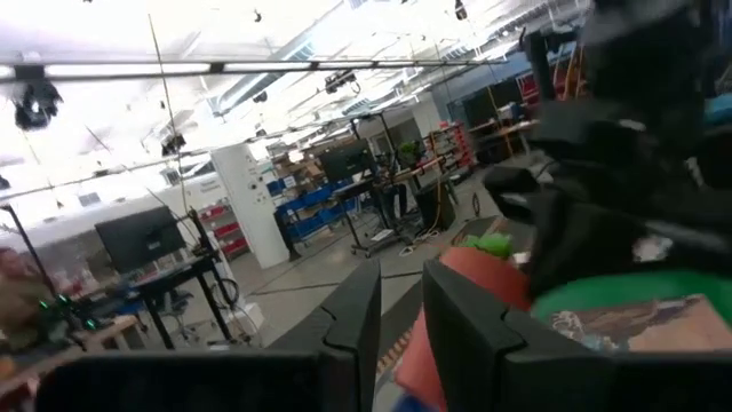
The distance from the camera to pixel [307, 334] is 2.5 inches.
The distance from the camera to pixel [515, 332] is 2.5 inches.
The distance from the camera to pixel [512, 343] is 2.4 inches.
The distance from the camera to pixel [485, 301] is 3.0 inches.
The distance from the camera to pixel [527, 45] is 41.6 inches.
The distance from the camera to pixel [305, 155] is 239.9 inches.
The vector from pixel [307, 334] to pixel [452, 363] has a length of 1.3 inches.
